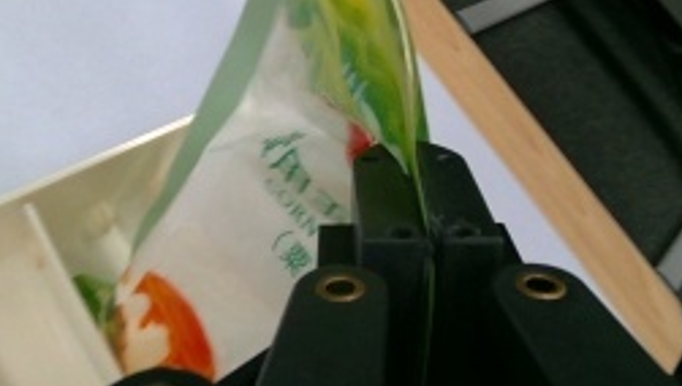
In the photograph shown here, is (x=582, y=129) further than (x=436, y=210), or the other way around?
(x=582, y=129)

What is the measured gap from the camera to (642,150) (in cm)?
156.3

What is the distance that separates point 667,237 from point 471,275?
1.61 meters

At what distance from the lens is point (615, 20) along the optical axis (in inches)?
69.00

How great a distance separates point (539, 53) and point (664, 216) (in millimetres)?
526

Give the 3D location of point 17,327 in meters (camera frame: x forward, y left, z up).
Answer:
(0.215, 0.115, -0.047)

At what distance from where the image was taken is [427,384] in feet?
0.27

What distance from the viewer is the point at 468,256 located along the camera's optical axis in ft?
0.26

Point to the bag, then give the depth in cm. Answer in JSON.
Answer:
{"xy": [254, 218], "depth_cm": 14.6}

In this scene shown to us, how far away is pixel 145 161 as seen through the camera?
0.22 m

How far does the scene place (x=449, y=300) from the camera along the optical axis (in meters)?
0.08

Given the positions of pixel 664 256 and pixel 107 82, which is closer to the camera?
pixel 107 82

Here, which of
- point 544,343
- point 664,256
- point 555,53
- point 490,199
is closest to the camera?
point 544,343

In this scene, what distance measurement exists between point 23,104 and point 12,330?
0.09 metres

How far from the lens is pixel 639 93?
1660 mm

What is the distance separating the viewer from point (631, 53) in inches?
67.84

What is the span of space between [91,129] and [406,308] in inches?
8.56

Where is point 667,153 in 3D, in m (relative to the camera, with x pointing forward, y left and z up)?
(1.606, -0.902, 0.109)
